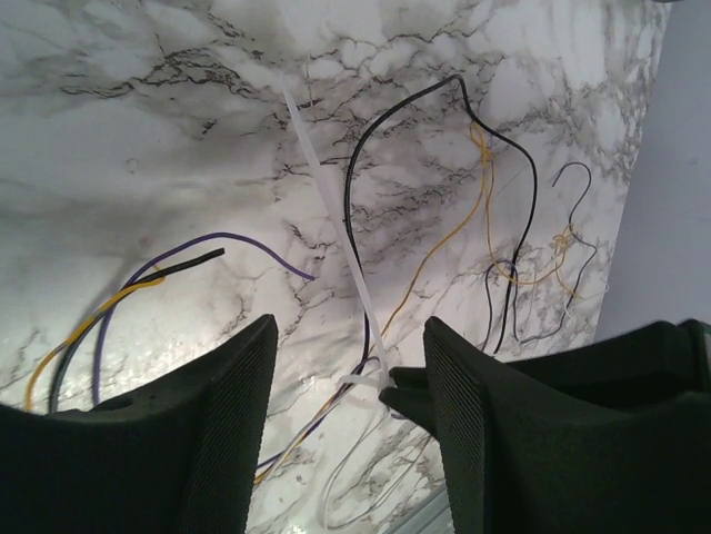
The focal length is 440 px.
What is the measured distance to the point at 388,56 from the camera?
22.4 centimetres

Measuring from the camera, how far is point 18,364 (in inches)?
5.54

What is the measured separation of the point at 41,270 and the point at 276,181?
0.095 meters

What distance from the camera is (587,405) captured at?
2.94 inches

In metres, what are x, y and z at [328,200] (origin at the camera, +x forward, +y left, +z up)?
(0.219, 0.014, 0.034)

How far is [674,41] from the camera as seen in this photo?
0.617 metres

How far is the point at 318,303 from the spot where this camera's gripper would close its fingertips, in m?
0.082

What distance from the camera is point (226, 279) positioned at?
0.617 ft

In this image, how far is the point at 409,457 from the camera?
1.121ft

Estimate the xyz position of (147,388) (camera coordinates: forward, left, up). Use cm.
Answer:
(8.5, 4.1, -2.4)

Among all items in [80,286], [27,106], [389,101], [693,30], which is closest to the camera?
[27,106]

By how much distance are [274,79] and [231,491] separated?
0.507ft

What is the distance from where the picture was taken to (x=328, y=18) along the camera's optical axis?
0.193 meters

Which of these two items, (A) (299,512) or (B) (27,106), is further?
(A) (299,512)

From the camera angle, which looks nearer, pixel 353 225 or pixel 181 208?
pixel 181 208

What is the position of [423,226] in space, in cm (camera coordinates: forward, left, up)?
(28.2, -4.4, 2.7)

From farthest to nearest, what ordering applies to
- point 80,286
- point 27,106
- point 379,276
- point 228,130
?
1. point 379,276
2. point 228,130
3. point 80,286
4. point 27,106

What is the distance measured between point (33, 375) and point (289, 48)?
0.513 feet

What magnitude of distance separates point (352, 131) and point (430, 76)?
7.0 cm

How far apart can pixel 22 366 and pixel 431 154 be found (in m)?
0.227

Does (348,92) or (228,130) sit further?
(348,92)

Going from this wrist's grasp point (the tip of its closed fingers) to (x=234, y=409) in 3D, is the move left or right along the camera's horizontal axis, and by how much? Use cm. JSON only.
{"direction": "left", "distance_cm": 2.1}

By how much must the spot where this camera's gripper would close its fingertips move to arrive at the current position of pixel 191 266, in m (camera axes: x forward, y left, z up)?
(0.026, 0.060, 0.019)

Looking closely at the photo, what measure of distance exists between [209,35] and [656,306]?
0.754m

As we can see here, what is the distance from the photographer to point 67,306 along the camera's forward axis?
0.147 metres

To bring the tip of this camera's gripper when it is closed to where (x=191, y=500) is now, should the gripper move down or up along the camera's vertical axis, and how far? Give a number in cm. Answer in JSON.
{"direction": "down", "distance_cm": 2.2}

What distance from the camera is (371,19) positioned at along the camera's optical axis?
0.689 ft
